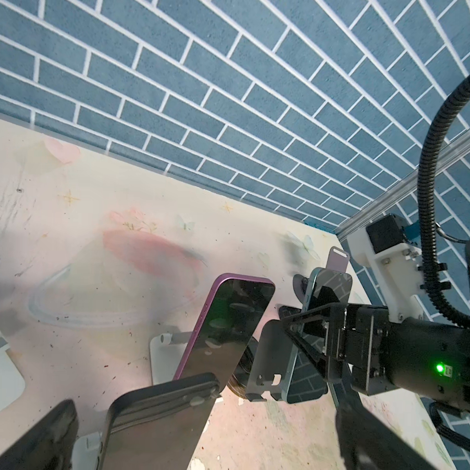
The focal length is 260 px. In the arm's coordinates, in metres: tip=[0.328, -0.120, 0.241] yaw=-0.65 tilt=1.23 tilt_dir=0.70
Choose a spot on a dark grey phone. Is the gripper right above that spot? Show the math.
Dark grey phone: at (156, 420)
Spot straight below the gripper: (135, 430)
Offset right in the picture ≈ 0.012 m
Offset up in the picture ≈ 0.005 m
Picture right, in the arm's axes = (cos(yaw), sin(yaw)) = (cos(-0.65), sin(-0.65)) = (0.796, -0.605)
Picture up, in the arm's axes = (-sin(yaw), cos(yaw)) = (0.605, 0.796)
Move = offset right · picture right + offset up · picture up = 0.012 · (0.796, -0.605) + 0.005 · (0.605, 0.796) = (0.013, -0.003) m
New position = tip + move = (0.328, -0.120) + (0.013, -0.003) = (0.341, -0.123) m
Length of the move = √(0.013² + (-0.003)²) = 0.013 m
Lined up (within 0.02 m)? 0.013 < 0.02, so yes
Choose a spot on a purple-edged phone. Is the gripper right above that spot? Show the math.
Purple-edged phone: at (237, 302)
Spot straight below the gripper: (135, 430)
Offset right in the picture ≈ 0.081 m
Offset up in the picture ≈ 0.099 m
Picture right, in the arm's axes = (cos(yaw), sin(yaw)) = (cos(-0.65), sin(-0.65)) = (0.796, -0.605)
Picture up, in the arm's axes = (-sin(yaw), cos(yaw)) = (0.605, 0.796)
Move = offset right · picture right + offset up · picture up = 0.081 · (0.796, -0.605) + 0.099 · (0.605, 0.796) = (0.124, 0.030) m
New position = tip + move = (0.328, -0.120) + (0.124, 0.030) = (0.452, -0.090) m
Length of the move = √(0.124² + 0.030²) = 0.128 m
Lined up (within 0.02 m)? 0.128 ≥ 0.02, so no
